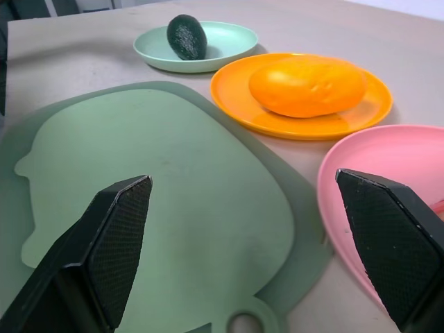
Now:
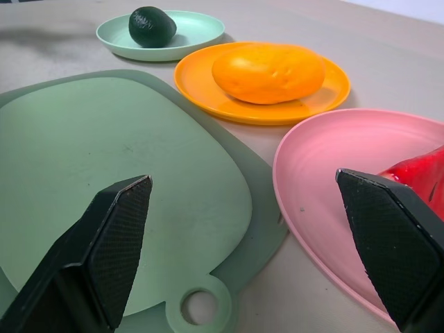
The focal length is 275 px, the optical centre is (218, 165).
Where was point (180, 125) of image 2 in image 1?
[217, 139]
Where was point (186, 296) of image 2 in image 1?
[231, 318]
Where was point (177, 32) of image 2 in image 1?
[210, 44]
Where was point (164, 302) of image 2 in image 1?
[209, 324]
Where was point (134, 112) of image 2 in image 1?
[171, 124]
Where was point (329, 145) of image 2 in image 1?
[373, 162]
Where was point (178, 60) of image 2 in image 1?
[214, 71]
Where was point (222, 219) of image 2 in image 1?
[263, 237]
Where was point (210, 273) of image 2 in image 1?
[255, 295]
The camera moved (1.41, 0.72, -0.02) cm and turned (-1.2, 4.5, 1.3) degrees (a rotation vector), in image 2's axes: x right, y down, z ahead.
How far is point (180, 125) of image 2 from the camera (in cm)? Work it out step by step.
Same point in image 1: (217, 139)
Lens distortion: small
Corrected for the turn = (217, 139) rotated by (1.2, -4.5, -1.3) degrees = (195, 133)
Shift in x = 195 - 180 = 15 px
Pixels from centre = 195 - 218 = -23 px
Depth = (focal length * move right - pixels from centre * move ahead) / shift = (275 * 1.41 - (-23) * (-0.02)) / 15 = (387.75 - 0.46) / 15 = 387.29 / 15 = 25.8 cm
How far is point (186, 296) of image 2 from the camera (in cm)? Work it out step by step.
Same point in image 1: (231, 318)
Lens distortion: small
Corrected for the turn = (231, 318) rotated by (1.2, -4.5, -1.3) degrees = (213, 310)
Shift in x = 213 - 186 = 27 px
Pixels from centre = 213 - 218 = -5 px
Depth = (focal length * move right - pixels from centre * move ahead) / shift = (275 * 1.41 - (-5) * (-0.02)) / 27 = (387.75 - 0.1) / 27 = 387.65 / 27 = 14.4 cm
